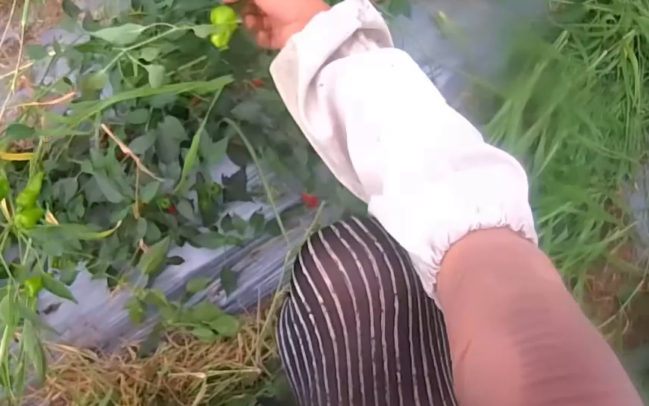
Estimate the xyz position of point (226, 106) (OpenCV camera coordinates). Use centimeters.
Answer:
(-12.8, -13.0, 59.7)

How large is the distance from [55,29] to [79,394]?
26.28 inches

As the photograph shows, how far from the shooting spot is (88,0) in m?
0.733

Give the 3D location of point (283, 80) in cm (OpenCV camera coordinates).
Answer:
(-3.6, -11.8, 43.1)

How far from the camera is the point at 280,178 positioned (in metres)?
0.653

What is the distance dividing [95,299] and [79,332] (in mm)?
61

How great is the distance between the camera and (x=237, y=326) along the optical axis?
0.641 meters

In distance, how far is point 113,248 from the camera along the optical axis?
0.553 meters

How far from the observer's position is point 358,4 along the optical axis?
383mm

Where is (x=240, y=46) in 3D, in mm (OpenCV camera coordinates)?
(-95, -190, 527)

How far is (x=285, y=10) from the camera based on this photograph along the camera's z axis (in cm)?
42.1

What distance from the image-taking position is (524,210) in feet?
1.015

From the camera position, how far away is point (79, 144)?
2.030 ft

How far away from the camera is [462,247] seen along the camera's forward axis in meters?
0.305
